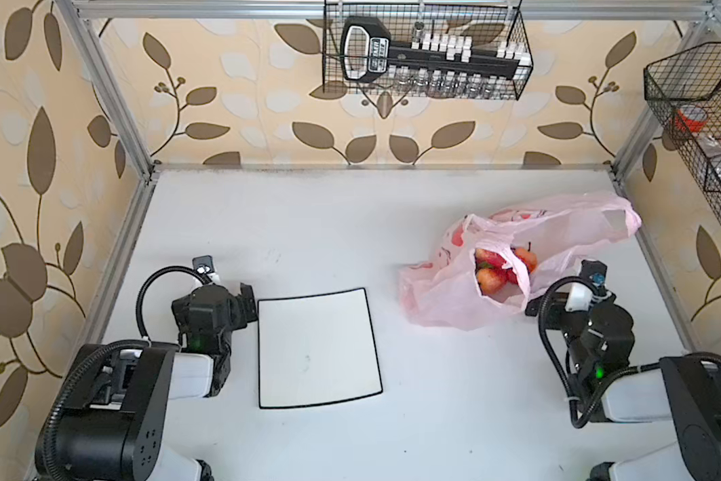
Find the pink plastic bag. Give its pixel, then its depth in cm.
(498, 256), 63.3 cm
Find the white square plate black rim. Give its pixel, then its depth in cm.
(307, 355), 91.2 cm
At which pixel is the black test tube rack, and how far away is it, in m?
(368, 54), 0.865 m
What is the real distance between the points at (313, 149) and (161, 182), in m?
0.38
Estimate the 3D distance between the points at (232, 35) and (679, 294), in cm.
107.6
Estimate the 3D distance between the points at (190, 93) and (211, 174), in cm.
20.9
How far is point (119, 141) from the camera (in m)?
1.17
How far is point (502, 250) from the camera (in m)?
0.63
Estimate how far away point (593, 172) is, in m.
1.23
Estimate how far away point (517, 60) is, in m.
0.84
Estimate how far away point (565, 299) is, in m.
0.81
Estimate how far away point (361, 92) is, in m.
1.12
